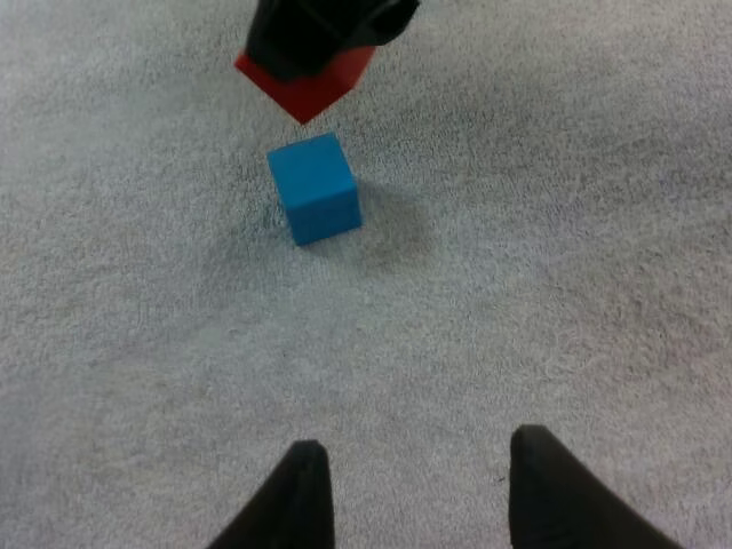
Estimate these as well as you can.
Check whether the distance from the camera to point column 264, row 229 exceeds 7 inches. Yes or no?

yes

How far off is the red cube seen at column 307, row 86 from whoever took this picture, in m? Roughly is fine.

0.29 meters

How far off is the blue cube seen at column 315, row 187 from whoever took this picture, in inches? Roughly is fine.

14 inches

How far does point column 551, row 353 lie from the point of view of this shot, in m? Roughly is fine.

0.34 meters

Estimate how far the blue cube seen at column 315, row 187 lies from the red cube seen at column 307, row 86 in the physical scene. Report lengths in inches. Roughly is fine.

3 inches

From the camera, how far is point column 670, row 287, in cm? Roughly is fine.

35 centimeters

